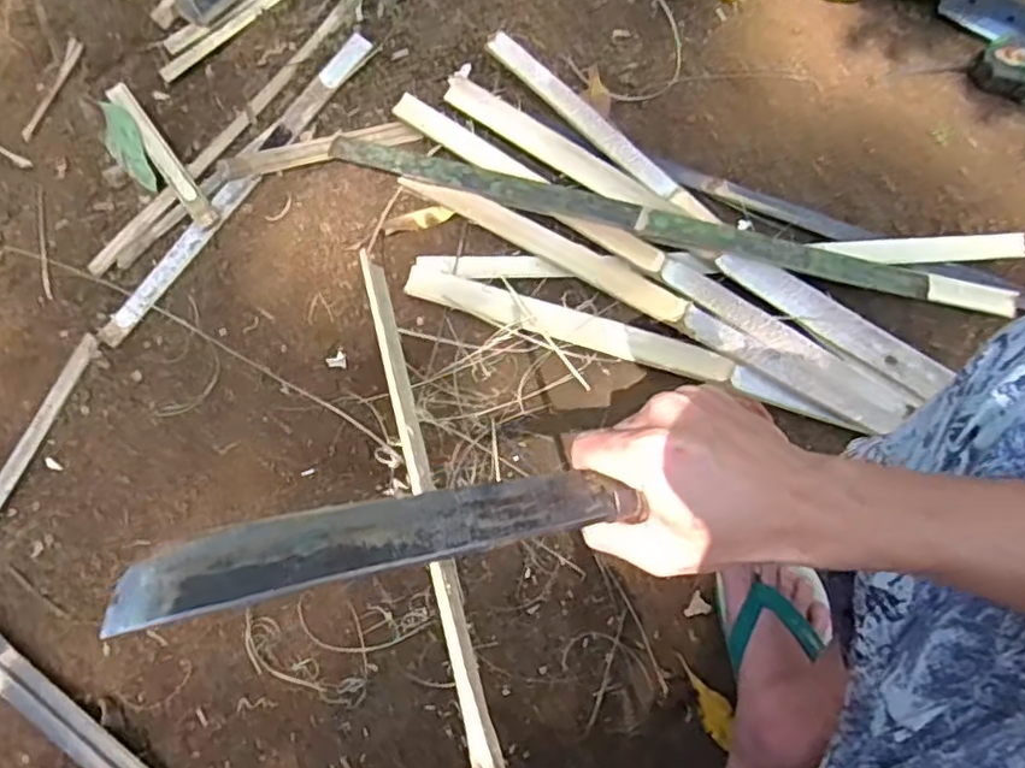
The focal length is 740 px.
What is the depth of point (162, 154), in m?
0.91
